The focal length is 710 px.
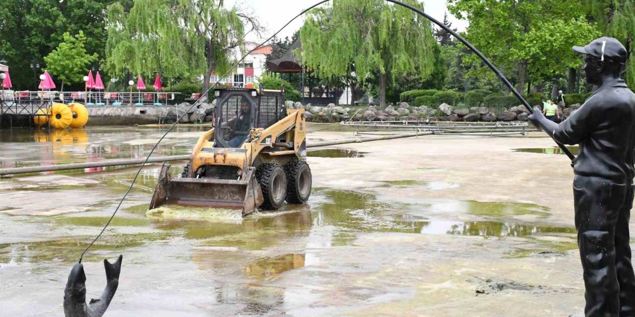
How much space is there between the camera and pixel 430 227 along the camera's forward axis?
10047 mm

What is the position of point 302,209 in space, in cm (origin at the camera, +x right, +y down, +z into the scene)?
(-25, 83, 1166)

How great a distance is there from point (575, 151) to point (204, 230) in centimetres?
1641

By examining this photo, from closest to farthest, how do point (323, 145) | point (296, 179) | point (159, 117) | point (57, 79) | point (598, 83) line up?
point (598, 83) < point (296, 179) < point (323, 145) < point (159, 117) < point (57, 79)

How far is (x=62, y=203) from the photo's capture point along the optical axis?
39.1 ft

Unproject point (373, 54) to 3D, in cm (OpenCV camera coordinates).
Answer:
(351, -657, 4484)

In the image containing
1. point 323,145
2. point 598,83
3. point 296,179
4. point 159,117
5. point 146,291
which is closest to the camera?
point 598,83

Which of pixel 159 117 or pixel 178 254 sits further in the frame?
pixel 159 117

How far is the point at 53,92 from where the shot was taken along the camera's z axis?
4106cm

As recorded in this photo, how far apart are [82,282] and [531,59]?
4019cm

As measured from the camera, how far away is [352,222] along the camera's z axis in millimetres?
10445

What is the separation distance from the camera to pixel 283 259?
7949 mm

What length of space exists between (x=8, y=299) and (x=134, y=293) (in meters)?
1.08

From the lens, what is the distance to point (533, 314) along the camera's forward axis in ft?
19.0

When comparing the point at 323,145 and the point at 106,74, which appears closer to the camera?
the point at 323,145

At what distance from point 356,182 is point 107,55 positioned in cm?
3389

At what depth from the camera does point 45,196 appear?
12688 millimetres

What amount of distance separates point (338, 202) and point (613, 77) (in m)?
7.99

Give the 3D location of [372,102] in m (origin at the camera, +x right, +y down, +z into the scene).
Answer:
(4.41, -4.49, 56.78)

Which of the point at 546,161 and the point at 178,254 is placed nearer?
the point at 178,254

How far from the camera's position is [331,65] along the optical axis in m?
44.5

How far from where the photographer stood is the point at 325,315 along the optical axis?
5836 mm

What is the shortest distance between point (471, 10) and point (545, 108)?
48.1ft
